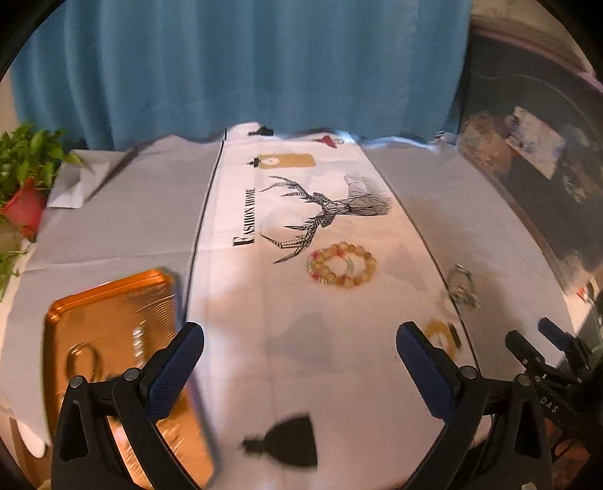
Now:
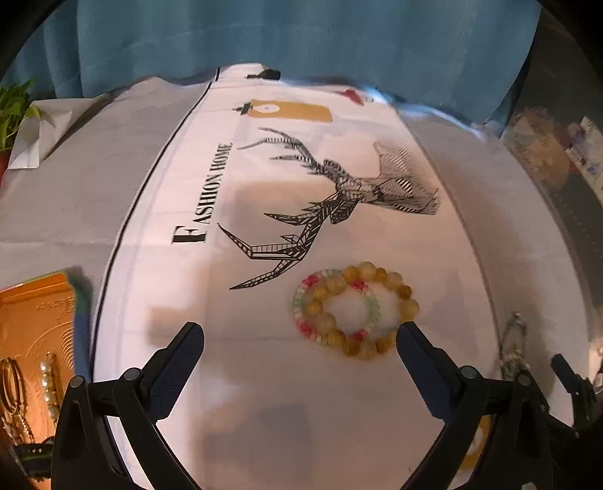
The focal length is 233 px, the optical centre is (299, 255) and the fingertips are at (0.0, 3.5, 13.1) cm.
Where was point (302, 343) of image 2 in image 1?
[314, 283]
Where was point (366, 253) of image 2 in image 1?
[342, 239]
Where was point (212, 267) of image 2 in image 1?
[261, 255]
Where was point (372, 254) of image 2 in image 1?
[347, 239]
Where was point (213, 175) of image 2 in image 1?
[249, 208]
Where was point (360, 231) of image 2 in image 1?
[338, 229]
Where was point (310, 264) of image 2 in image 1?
[313, 247]
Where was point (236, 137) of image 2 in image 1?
[255, 183]
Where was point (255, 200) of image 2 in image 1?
[277, 220]
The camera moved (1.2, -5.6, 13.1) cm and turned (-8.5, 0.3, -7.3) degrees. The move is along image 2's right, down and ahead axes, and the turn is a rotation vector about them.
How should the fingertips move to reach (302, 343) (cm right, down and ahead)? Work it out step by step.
In image 1: (314, 283)
Lens distortion: small
With the camera's turn undone = (314, 283) rotated by (8.5, -0.3, 7.3) degrees = (311, 250)
Parallax in y = 250 - 343 = -93 px
Pixels from centre = 250 - 255 = -5 px
Depth = (focal length · move down - pixels from centre · move ahead) / parallax = (233 · (-5.6) - (-5) · 13.1) / (-93) = (-1304.8 - (-65.5)) / (-93) = -1239.3 / (-93) = 13.3 cm
Right of the camera ≈ 0.2 cm
Down from the camera ≈ 5.2 cm
Offset = (right, down, depth) - fingertips = (0.2, 5.2, 13.3) - (0.0, 3.5, 13.1) = (0.2, 1.7, 0.2) cm
Would the fingertips close on that exact spot? maybe
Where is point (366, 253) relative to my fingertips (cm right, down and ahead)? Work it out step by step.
In image 1: (342, 239)
Lens distortion: small
With the camera's turn undone = (342, 239) rotated by (8.5, -0.3, 7.3) degrees = (346, 209)
Parallax in y = 209 - 253 = -44 px
Pixels from centre = 209 - 255 = -46 px
Depth = (focal length · move down - pixels from centre · move ahead) / parallax = (233 · (-5.6) - (-46) · 13.1) / (-44) = (-1304.8 - (-602.6)) / (-44) = -702.2 / (-44) = 16.0 cm
Right of the camera = (x - centre x) · depth / focal length = (366 - 299) · 16.0 / 233 = 4.6 cm
Down from the camera = (y - centre y) · depth / focal length = (253 - 255) · 16.0 / 233 = -0.1 cm
Offset = (right, down, depth) - fingertips = (4.6, -0.1, 16.0) - (0.0, 3.5, 13.1) = (4.6, -3.6, 2.9) cm
Would the fingertips close on that exact spot? no
